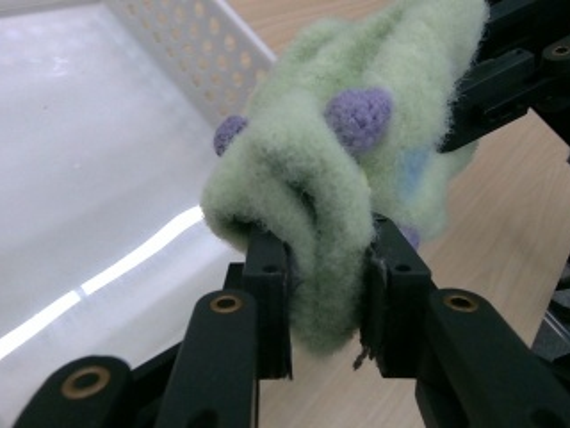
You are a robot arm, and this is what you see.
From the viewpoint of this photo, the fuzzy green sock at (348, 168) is 8.0 centimetres away.
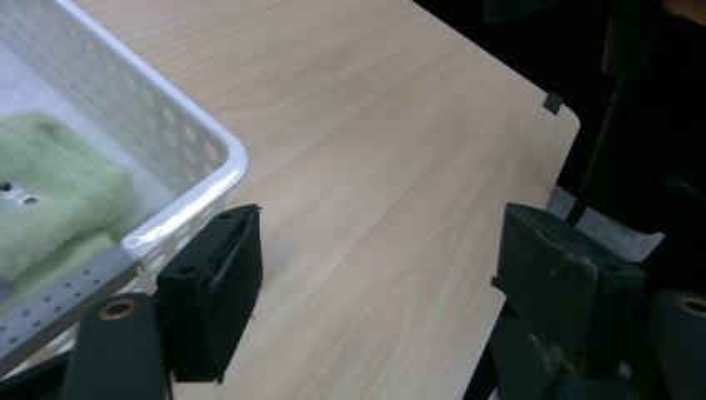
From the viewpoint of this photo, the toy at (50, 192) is 16.7 centimetres away.
